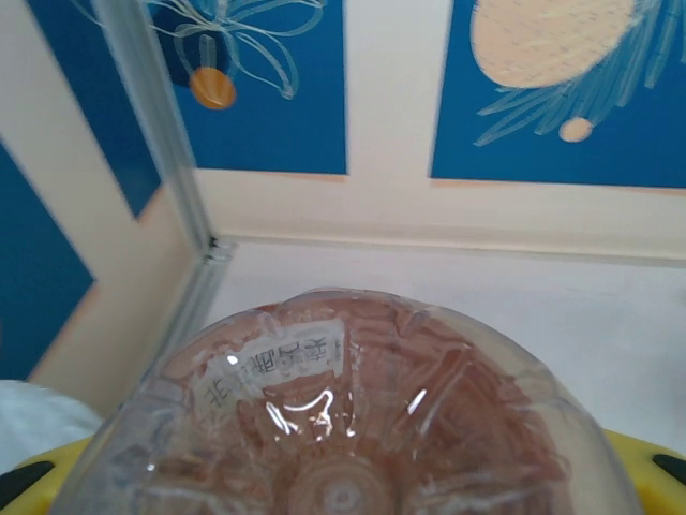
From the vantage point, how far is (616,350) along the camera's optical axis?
569 mm

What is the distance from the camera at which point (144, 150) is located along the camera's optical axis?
599 millimetres

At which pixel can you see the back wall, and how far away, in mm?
(386, 205), 693 mm

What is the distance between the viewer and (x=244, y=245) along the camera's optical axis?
740 millimetres

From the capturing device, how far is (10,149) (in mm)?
384

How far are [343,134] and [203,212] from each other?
29.5cm

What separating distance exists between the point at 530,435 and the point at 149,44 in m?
0.630

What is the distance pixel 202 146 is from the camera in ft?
2.140

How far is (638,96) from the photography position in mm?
529

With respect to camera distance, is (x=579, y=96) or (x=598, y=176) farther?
(x=598, y=176)

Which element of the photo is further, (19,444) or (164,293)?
(164,293)

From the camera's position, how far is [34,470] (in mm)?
62

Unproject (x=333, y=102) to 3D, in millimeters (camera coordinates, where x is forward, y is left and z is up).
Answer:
(580, 13, 213)

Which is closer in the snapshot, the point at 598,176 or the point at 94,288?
the point at 94,288

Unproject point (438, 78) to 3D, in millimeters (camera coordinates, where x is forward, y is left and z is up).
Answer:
(542, -123, 230)

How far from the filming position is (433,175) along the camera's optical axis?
25.35 inches

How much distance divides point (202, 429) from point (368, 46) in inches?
21.30

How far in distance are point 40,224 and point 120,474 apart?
0.458 m
